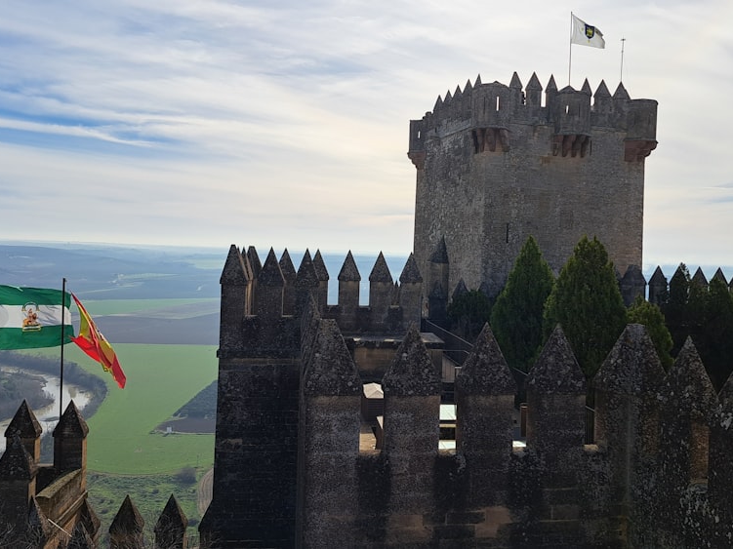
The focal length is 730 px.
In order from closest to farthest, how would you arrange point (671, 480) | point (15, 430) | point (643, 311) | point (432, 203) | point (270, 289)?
point (671, 480) < point (15, 430) < point (270, 289) < point (643, 311) < point (432, 203)

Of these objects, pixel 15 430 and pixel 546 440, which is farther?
pixel 15 430

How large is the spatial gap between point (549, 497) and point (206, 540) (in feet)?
21.3

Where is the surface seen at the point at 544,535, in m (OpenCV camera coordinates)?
(2.38, 3.50, 9.70)

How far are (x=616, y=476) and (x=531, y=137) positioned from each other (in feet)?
72.5

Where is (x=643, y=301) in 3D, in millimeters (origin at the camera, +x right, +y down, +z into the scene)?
(7218, 711, 18836)

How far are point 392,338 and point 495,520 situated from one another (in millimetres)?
9101

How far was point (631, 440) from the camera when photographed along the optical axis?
951cm

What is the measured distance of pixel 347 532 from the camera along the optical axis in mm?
9315

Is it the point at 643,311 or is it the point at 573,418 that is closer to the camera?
the point at 573,418

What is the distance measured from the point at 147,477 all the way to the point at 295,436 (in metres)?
62.2

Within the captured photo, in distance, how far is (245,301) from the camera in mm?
14886

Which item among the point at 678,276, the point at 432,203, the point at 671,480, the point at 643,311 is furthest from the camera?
the point at 432,203

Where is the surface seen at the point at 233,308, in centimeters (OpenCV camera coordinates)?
(-266, 68, 1457)

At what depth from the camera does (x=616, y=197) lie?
31.0m

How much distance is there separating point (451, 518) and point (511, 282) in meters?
14.5

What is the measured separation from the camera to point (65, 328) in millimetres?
15000

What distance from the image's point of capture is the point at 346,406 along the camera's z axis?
30.8 feet

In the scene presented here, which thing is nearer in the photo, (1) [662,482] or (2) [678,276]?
(1) [662,482]

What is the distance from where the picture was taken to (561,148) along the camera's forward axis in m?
30.0

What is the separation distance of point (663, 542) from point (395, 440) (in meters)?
3.48

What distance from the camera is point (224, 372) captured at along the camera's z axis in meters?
14.6

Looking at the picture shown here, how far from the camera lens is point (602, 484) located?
975cm
